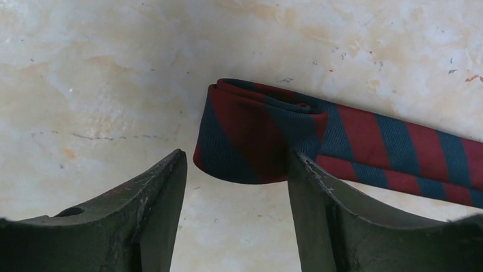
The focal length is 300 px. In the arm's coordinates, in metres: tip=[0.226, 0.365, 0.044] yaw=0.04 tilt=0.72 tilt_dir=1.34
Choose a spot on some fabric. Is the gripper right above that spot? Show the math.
Fabric: at (383, 152)
Going straight down, the gripper lands at: (236, 154)
Gap right in the image ≈ 0.101 m
Gap up in the image ≈ -0.011 m
Image right, in the arm's axes = (cos(yaw), sin(yaw)) = (cos(0.04), sin(0.04)) = (0.999, 0.040)
Image up, in the arm's axes = (-sin(yaw), cos(yaw)) = (-0.040, 0.999)
Move = gap right × image right + gap up × image up = 0.101 × (0.999, 0.040) + (-0.011) × (-0.040, 0.999) = (0.101, -0.007) m
Goal = tip + move = (0.226, 0.365) + (0.101, -0.007) = (0.327, 0.358) m
Distance to move = √(0.101² + (-0.007)²) = 0.101 m
Lined up (within 0.02 m)? 0.101 ≥ 0.02, so no
